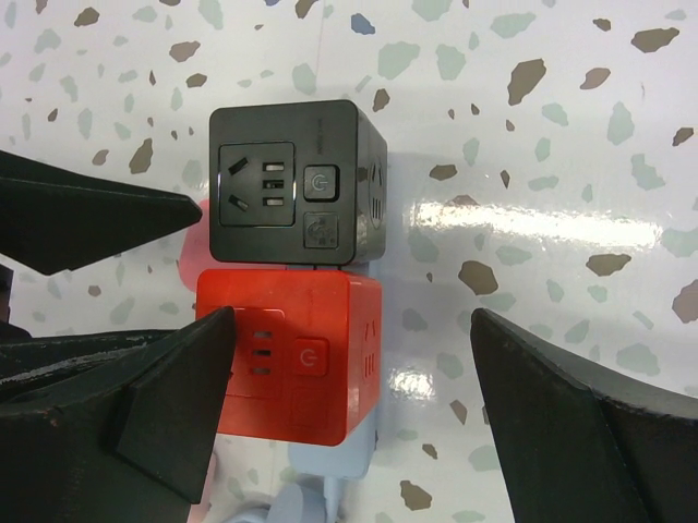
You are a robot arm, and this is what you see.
Point 291,409 sits six inches from the camera.
From where the picture was taken, the red cube socket located at 289,371 is about six inches away.
The photo places the black cube socket located at 295,180 at a depth of six inches.
Between the red cube socket located at 289,371 and the black cube socket located at 295,180, the distance is three inches.
Of point 288,412 and point 72,260, the one with the larger depth is point 72,260.
